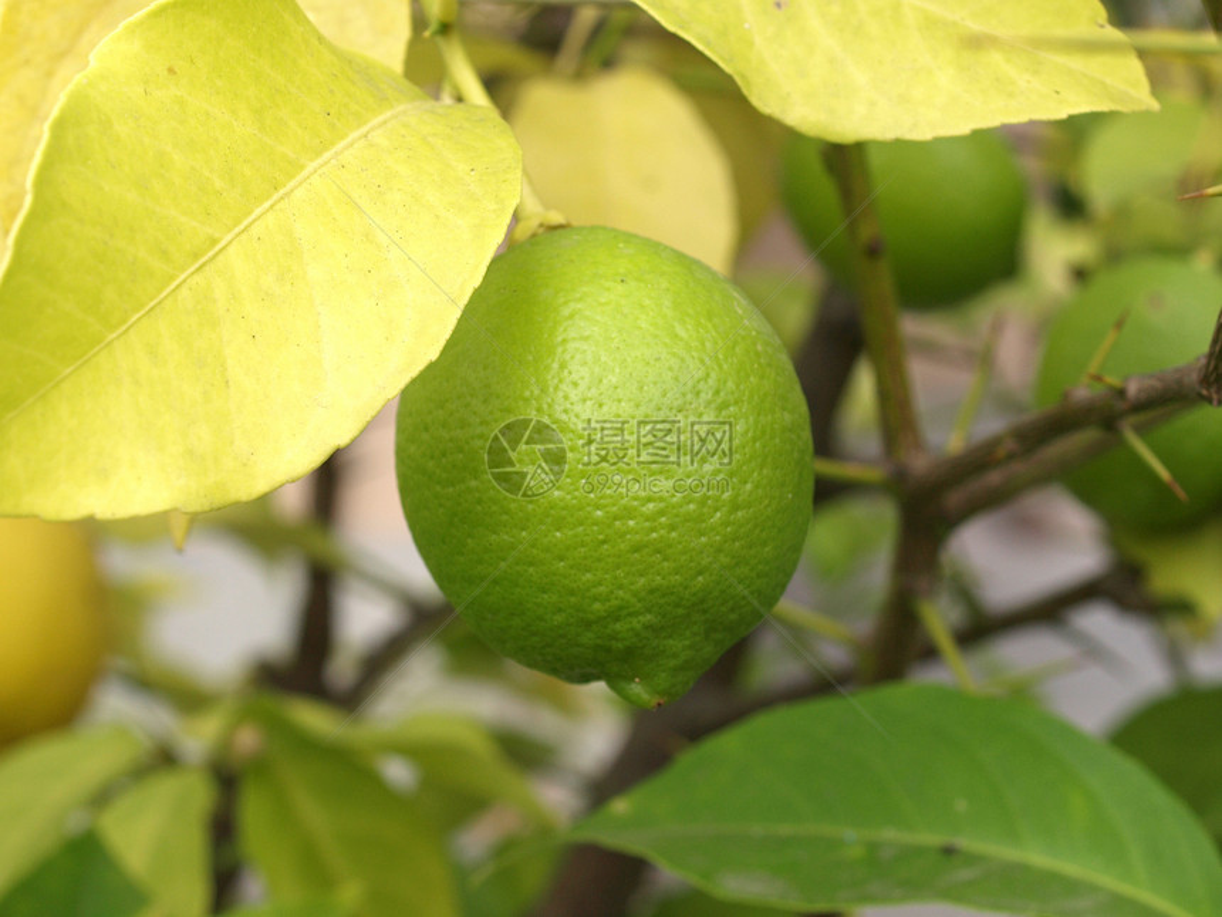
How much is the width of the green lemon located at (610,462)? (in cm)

6.0

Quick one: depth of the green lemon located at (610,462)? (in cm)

25.5

